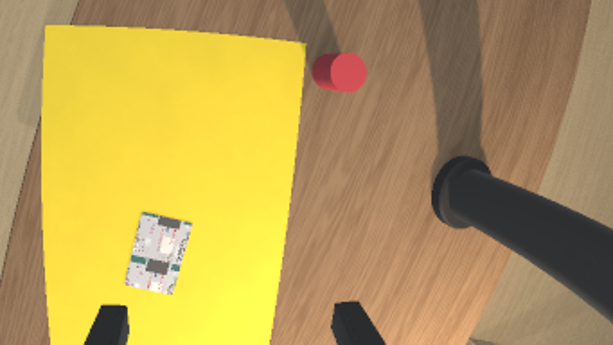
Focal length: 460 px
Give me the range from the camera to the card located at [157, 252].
448 millimeters
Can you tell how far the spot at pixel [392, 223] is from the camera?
539 millimeters
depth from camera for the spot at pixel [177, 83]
419 millimeters
